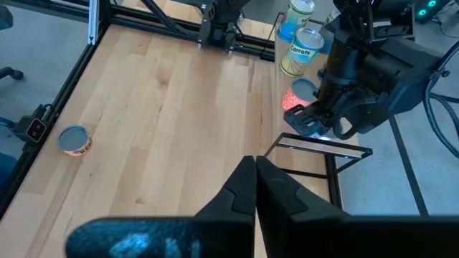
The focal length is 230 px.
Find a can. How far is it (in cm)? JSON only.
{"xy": [294, 13], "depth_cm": 59.2}
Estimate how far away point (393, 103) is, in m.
0.273
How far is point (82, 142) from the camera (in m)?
0.523
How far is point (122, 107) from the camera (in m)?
0.620
